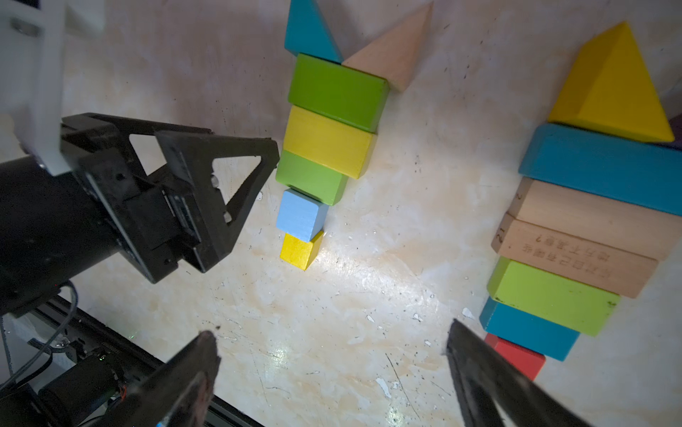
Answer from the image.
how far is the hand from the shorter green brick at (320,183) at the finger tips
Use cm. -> 10.4 centimeters
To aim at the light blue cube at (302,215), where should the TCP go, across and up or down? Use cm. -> Left 2.5 centimeters / up 0.1 centimeters
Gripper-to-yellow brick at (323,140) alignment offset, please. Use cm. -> Left 0.8 centimeters / up 5.2 centimeters
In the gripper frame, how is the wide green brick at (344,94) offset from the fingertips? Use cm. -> Right 0.6 centimeters / up 7.9 centimeters / forward 10.6 centimeters
